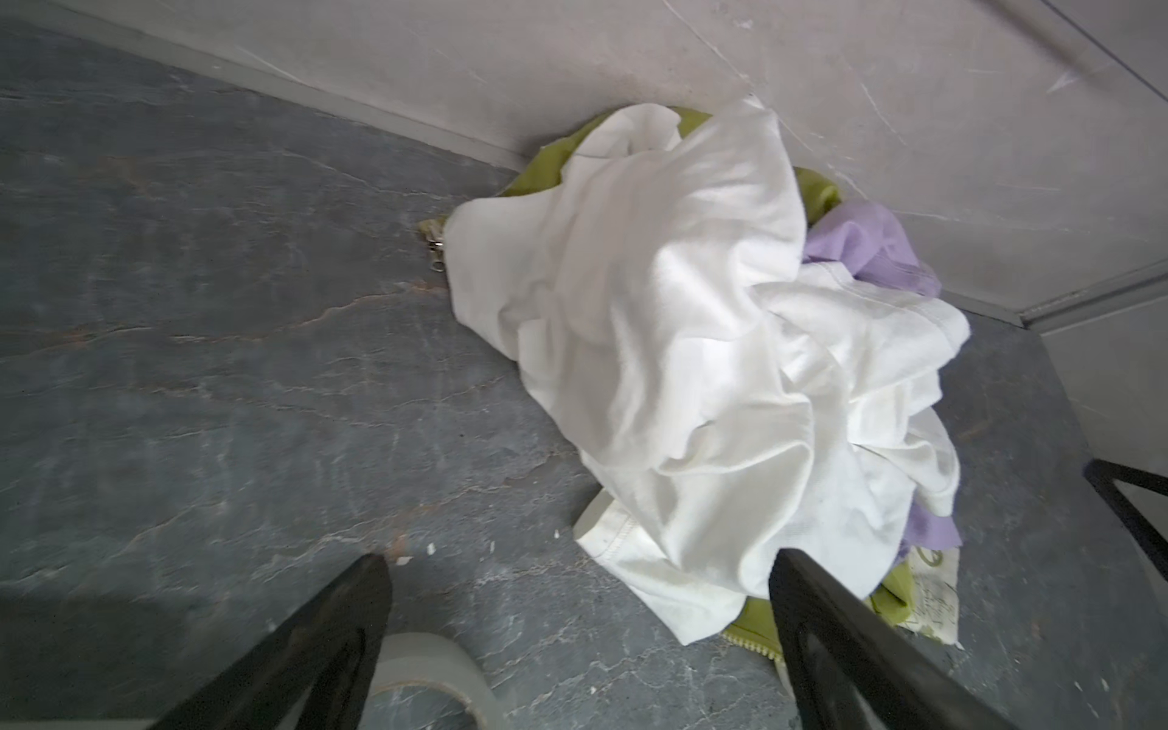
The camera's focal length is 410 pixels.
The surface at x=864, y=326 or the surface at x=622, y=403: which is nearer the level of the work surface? surface at x=622, y=403
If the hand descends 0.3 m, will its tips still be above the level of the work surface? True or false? false
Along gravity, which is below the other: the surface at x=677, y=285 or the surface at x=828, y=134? surface at x=828, y=134
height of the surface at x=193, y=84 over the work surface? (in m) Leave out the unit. 0.000
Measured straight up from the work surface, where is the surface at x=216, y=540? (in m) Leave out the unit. 0.000
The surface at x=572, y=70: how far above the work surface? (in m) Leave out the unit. 0.062
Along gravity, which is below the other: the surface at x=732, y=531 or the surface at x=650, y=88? surface at x=650, y=88
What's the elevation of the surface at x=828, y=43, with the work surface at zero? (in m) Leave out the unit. 0.147
